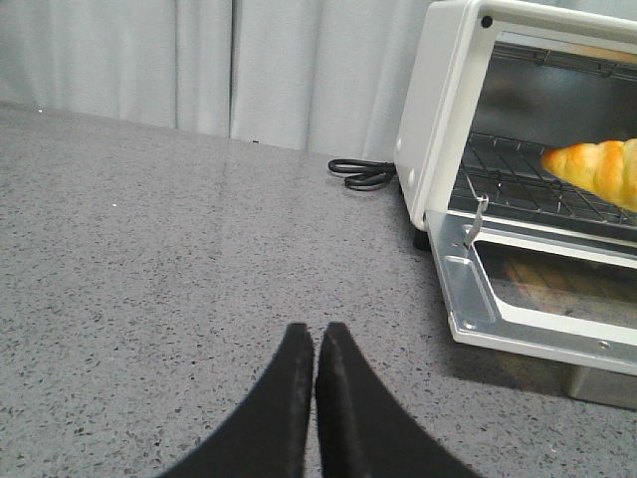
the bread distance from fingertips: 342mm
